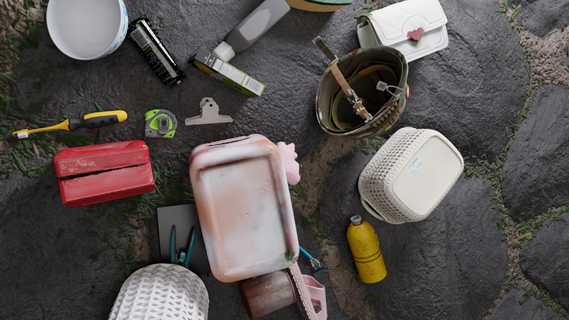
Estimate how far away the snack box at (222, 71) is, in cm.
83.1
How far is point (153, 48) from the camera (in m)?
0.762
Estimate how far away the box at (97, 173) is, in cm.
74.7
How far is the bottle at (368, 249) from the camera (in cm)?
101.5
